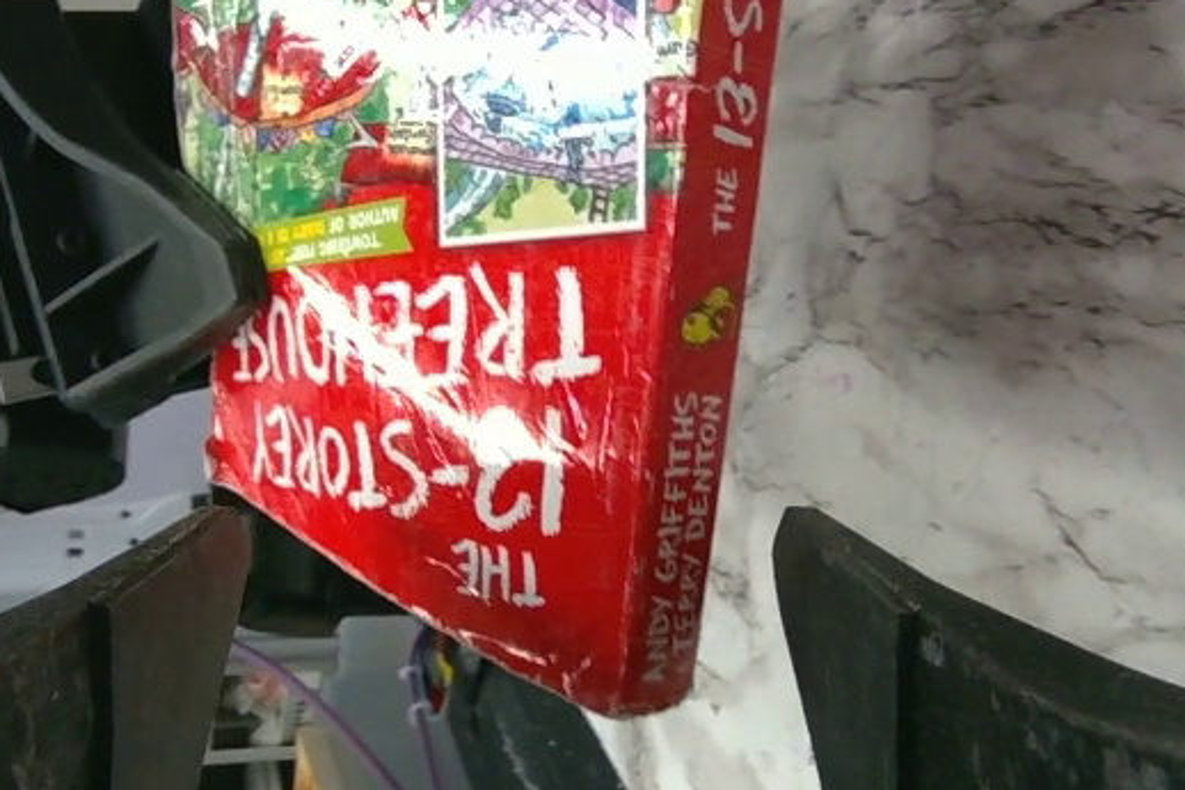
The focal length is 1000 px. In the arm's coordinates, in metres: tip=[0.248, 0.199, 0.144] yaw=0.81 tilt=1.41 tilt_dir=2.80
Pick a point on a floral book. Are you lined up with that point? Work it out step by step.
Floral book: at (479, 12)
Going straight down, the gripper lands at: (503, 520)
Error right in the picture ≈ 0.030 m (as if seen from straight overhead; perspective puts the point's pixel left of the landing spot)
Error up in the picture ≈ 0.064 m
Picture right, in the arm's axes = (cos(yaw), sin(yaw)) = (cos(0.81), sin(0.81)) = (0.689, 0.724)
Picture up, in the arm's axes = (-sin(yaw), cos(yaw)) = (-0.724, 0.689)
Move = error right × picture right + error up × picture up = 0.030 × (0.689, 0.724) + 0.064 × (-0.724, 0.689) = (-0.026, 0.066) m
New position = tip + move = (0.248, 0.199) + (-0.026, 0.066) = (0.222, 0.265) m
Length of the move = √((-0.026)² + 0.066²) = 0.071 m
Lined up (within 0.02 m)? 0.071 ≥ 0.02, so no
